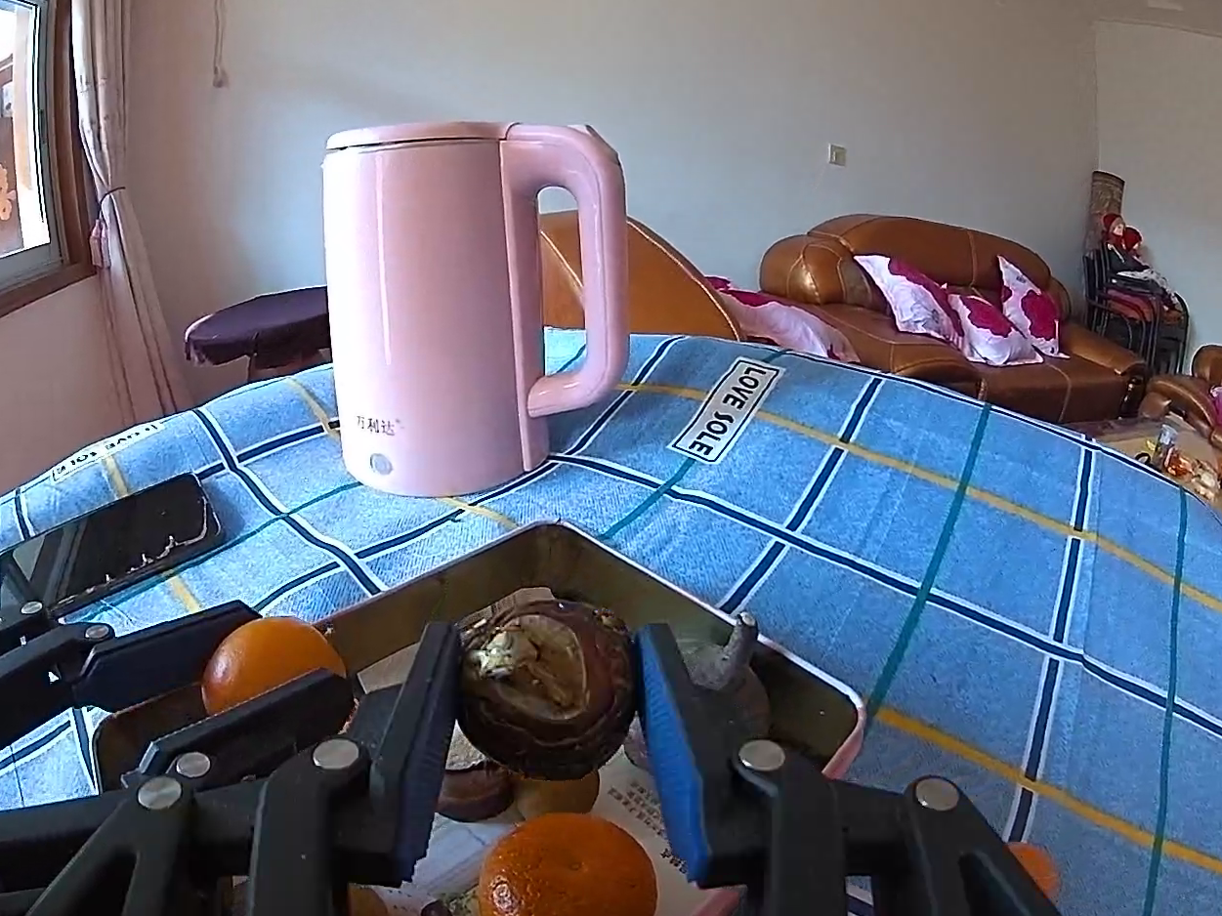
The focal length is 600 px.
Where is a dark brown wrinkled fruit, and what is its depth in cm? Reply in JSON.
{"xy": [548, 700], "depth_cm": 10.2}
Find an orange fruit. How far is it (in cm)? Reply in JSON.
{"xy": [565, 895], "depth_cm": 11.7}
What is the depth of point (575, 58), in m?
1.81
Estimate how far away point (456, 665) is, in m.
0.11
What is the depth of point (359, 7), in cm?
156.6
